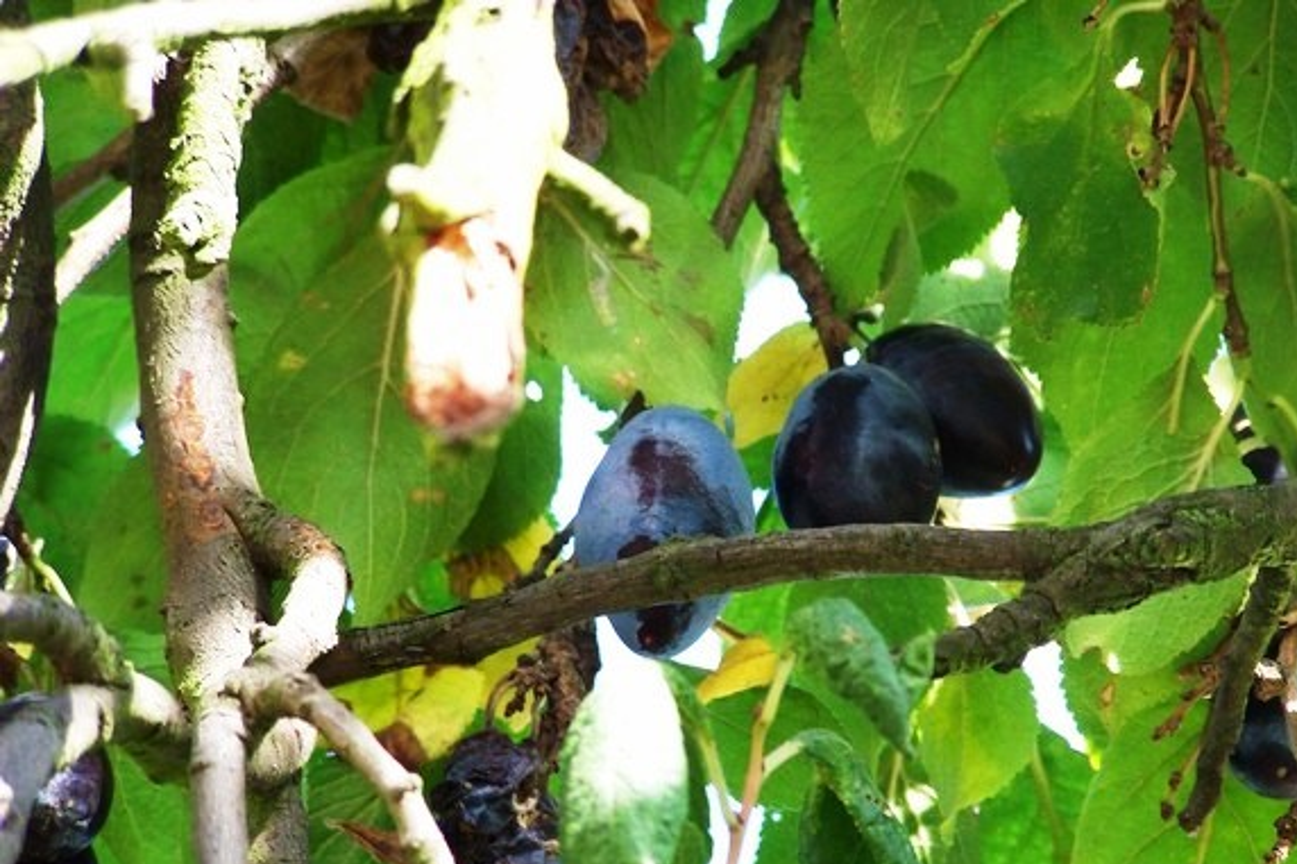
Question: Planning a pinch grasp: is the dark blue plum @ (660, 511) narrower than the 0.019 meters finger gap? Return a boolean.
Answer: false

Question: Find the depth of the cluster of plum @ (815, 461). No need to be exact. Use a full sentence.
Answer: The cluster of plum @ (815, 461) sits 65 centimeters from the camera.

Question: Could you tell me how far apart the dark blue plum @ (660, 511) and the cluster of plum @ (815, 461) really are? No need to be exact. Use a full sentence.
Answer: The dark blue plum @ (660, 511) and the cluster of plum @ (815, 461) are 4 centimeters apart.

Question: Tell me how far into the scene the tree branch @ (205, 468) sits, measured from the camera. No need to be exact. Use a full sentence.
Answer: In this image, the depth of the tree branch @ (205, 468) is roughly 55 centimeters.

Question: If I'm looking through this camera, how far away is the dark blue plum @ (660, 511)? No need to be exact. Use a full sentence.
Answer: The dark blue plum @ (660, 511) appears at a camera distance of 61 centimeters.

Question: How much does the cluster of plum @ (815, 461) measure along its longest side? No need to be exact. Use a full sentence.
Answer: The real-world length of the cluster of plum @ (815, 461) comes to approximately 8 centimeters.

